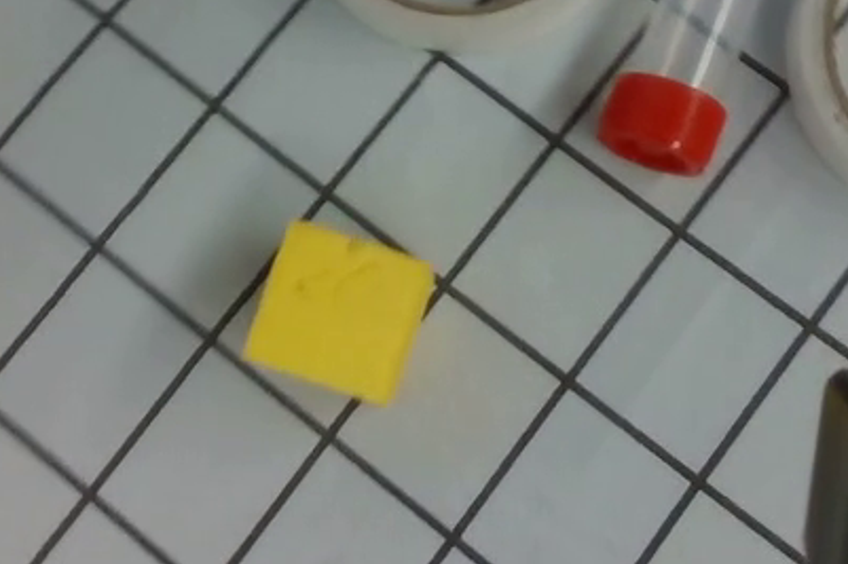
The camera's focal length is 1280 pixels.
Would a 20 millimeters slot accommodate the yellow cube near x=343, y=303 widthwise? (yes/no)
No.

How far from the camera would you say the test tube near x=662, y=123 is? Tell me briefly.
304 millimeters, roughly.

